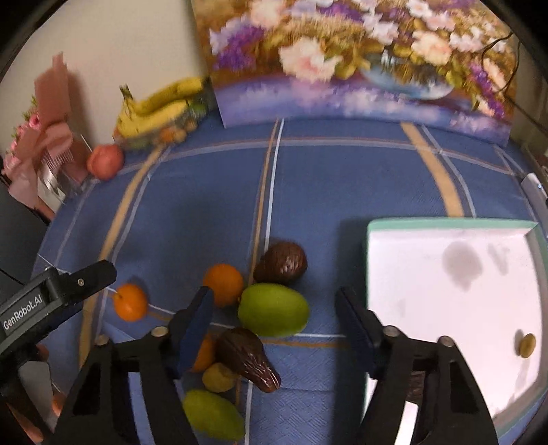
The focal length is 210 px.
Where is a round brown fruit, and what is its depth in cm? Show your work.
Pixel: (281, 263)
Endpoints: (259, 260), (307, 265)
Apparent span = √((307 - 259)² + (265 - 260)²) = 48 px
Actual span ≈ 3.7 cm
Distance = focal length · actual span / apparent span = 210 · 3.7 / 48 = 16.2 cm
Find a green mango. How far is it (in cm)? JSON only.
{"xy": [273, 310], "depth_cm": 13.0}
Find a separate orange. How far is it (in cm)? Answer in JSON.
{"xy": [130, 302], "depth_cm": 15.6}
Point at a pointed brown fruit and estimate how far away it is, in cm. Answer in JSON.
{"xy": [250, 359], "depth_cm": 12.2}
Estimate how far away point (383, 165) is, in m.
0.209
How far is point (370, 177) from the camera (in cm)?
20.4
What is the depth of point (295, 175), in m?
0.222
